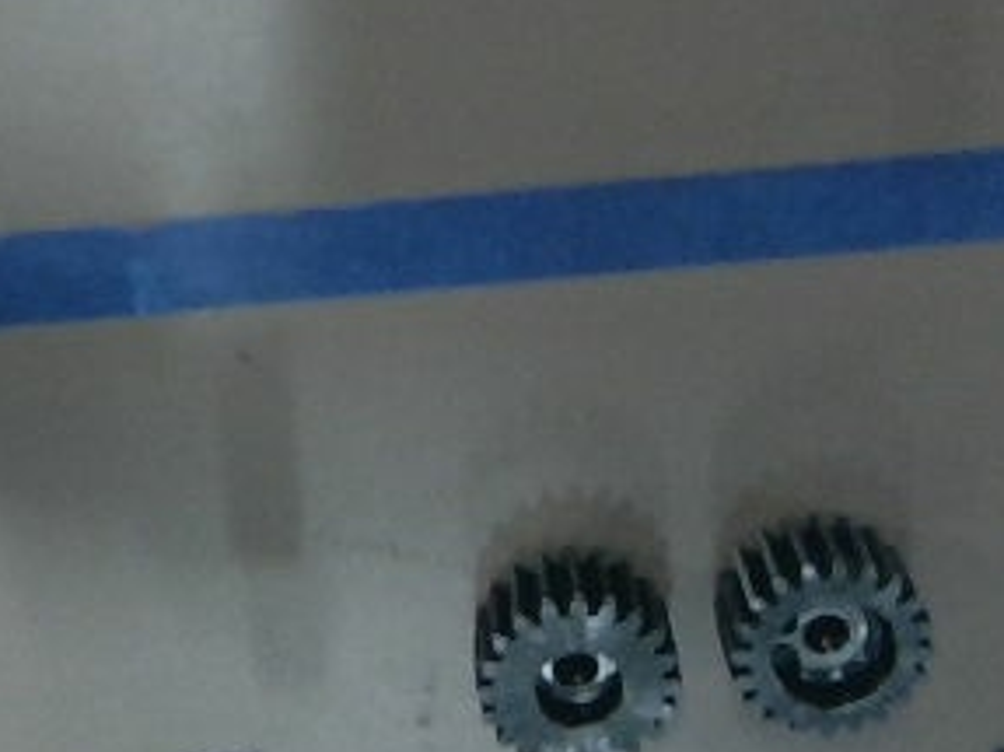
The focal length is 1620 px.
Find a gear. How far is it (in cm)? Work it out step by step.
Pixel: (575, 641)
Endpoints: (477, 661), (676, 661)
Apparent size = 676 - 477 = 199 px
Actual size ≈ 2.1 cm
Distance from the camera = focal length × actual size / apparent size = 1620 × 2.1 / 199 = 17.1 cm
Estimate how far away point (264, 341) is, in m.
0.167
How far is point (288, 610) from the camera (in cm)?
17.7
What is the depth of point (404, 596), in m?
0.178
